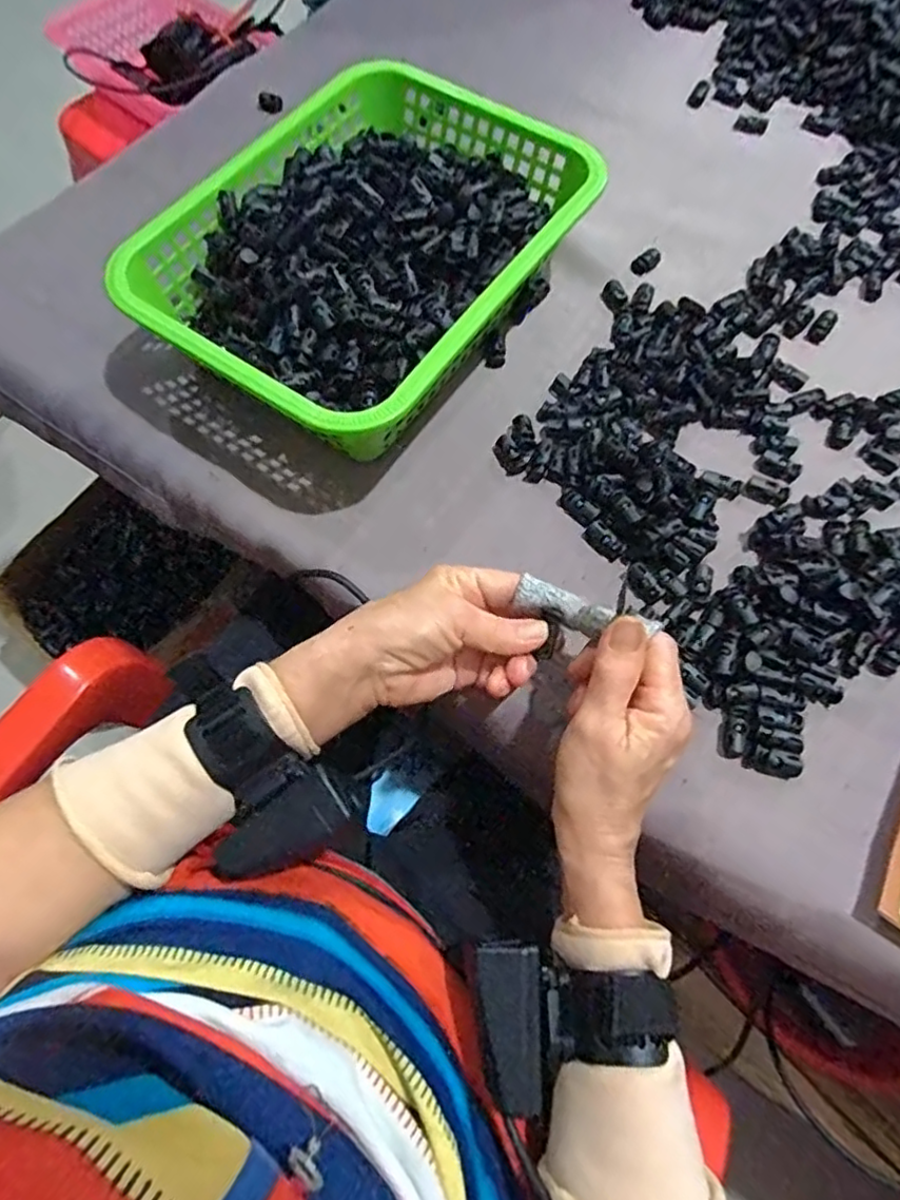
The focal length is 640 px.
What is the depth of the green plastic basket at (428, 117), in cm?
45.7
